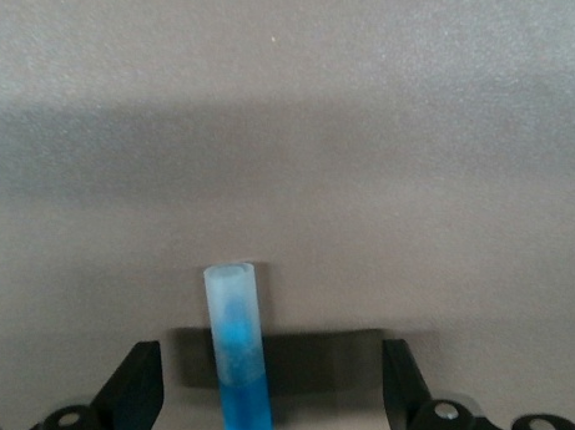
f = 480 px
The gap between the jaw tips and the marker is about 0.7 inches.
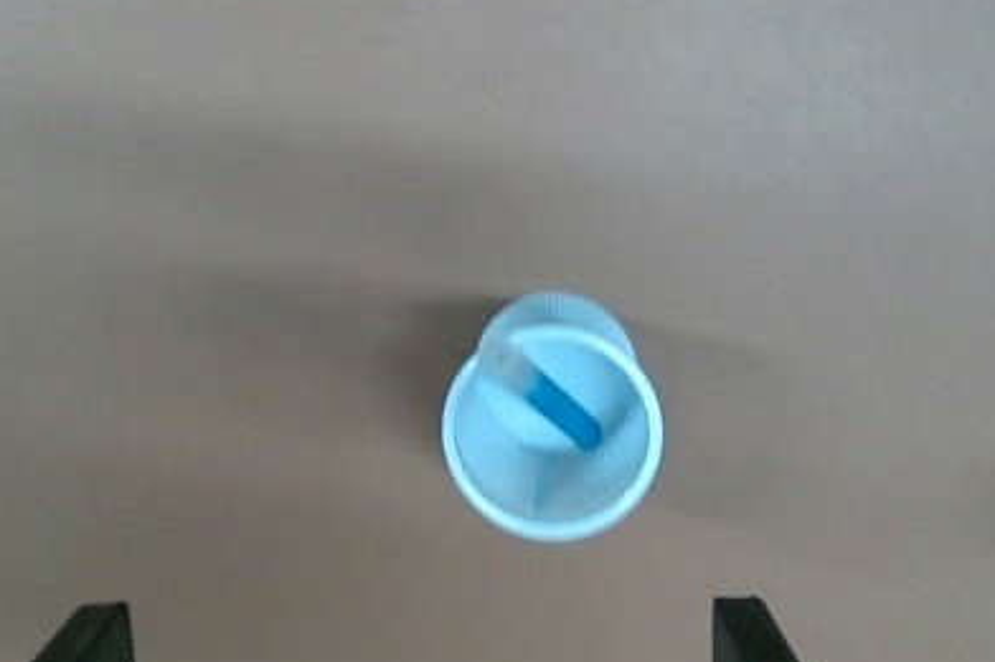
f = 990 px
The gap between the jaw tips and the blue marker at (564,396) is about 12.6 inches.
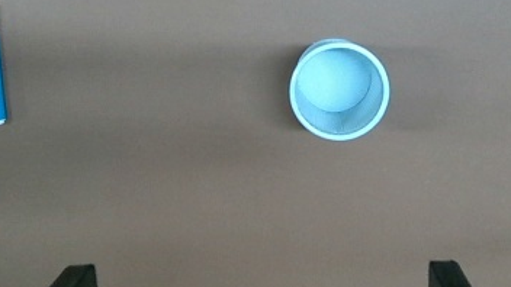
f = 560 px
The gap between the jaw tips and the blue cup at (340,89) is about 17.2 inches.
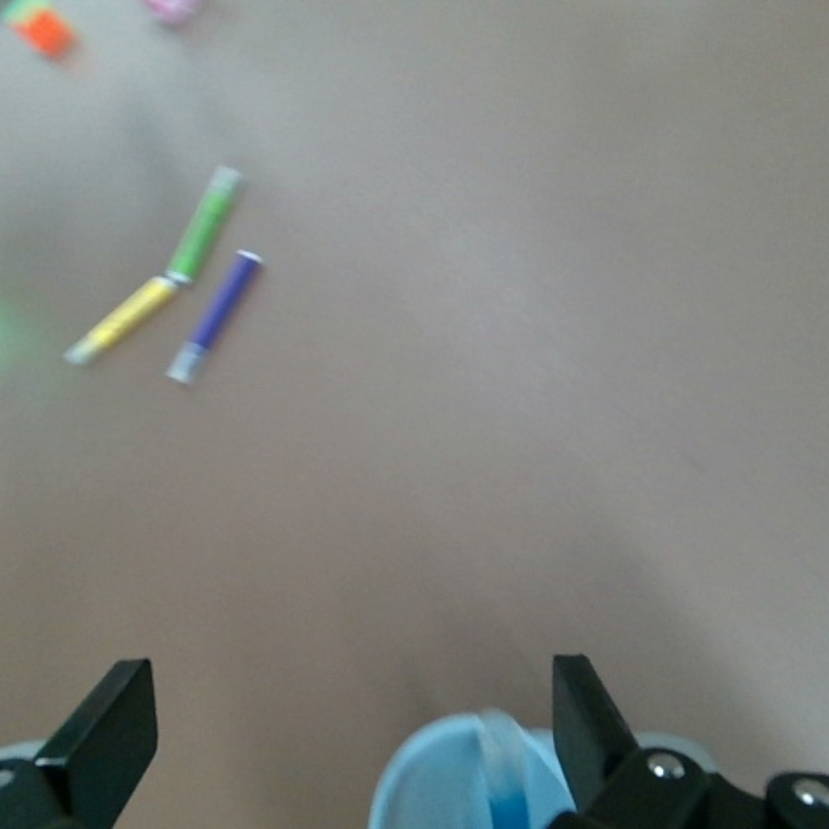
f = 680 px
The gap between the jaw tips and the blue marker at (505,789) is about 5.6 inches.
